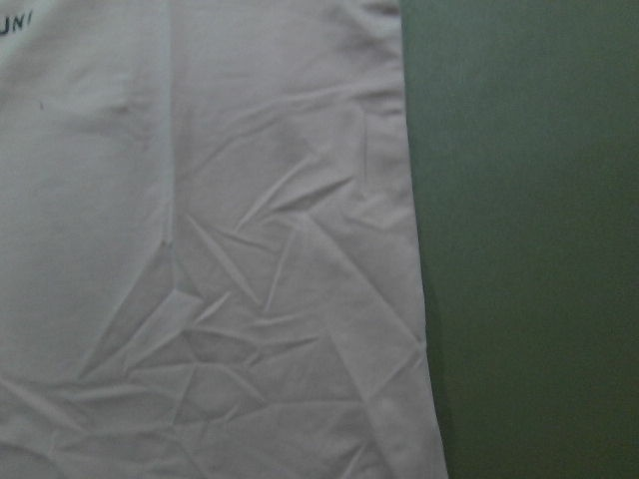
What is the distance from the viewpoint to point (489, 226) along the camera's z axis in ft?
0.667

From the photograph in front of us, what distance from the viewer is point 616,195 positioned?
20.0 centimetres

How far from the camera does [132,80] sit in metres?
0.226

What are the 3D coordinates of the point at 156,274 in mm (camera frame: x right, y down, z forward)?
(-76, 17, 213)

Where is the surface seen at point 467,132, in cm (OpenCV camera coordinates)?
(6.7, -4.8, 21.0)

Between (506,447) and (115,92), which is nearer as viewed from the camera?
(506,447)

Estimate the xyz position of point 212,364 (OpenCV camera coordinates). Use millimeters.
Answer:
(-48, 56, 206)

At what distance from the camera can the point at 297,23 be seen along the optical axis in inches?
8.86

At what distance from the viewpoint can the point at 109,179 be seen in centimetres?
22.2

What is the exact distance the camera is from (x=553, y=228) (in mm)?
201

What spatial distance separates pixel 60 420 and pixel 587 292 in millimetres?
239

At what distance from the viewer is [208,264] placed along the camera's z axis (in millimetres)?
212

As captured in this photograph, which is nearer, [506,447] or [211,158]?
[506,447]

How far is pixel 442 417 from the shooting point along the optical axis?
19.4cm

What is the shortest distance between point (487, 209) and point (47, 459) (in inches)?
8.91

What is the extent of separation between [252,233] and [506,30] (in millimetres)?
152

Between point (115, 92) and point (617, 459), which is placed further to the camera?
point (115, 92)

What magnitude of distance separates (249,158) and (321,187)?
0.038m

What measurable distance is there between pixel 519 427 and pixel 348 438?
7.1 centimetres

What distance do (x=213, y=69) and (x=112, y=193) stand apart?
7.7cm

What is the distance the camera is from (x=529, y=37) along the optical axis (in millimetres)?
214
